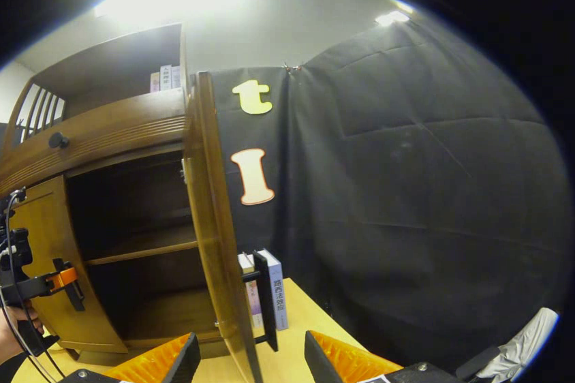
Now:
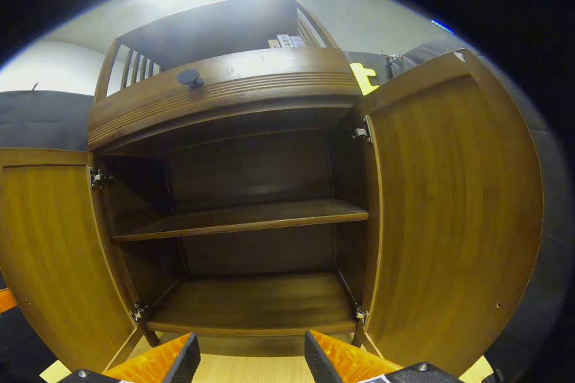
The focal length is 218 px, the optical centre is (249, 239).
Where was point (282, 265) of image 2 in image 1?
[167, 283]
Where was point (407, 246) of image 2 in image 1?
[208, 268]
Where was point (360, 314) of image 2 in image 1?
[215, 323]
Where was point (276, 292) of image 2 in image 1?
[159, 308]
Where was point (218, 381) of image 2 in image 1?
out of view
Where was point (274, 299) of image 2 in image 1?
[157, 314]
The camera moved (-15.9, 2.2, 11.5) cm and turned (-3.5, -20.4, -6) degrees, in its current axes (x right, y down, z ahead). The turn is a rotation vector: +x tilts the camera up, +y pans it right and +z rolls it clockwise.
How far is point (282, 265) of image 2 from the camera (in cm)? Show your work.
Match in image 1: (167, 283)
Lens distortion: too large to triangulate
Estimated depth ≈ 78.6 cm
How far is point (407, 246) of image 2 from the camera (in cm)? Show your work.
Match in image 1: (208, 268)
Lens distortion: too large to triangulate
Estimated depth ≈ 24.0 cm
